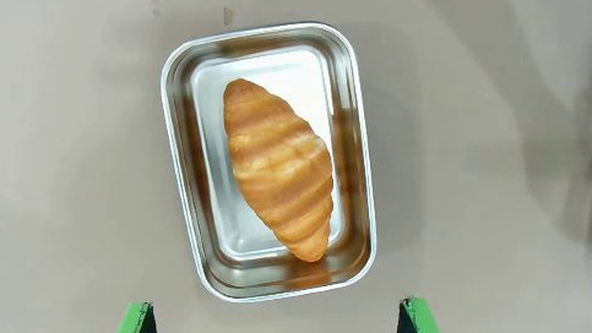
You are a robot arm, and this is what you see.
[INFO] the golden-brown ridged croissant roll near (282, 168) span: 12 centimetres
[INFO] the golden-brown ridged croissant roll near (282, 168) grasp width: 7 centimetres
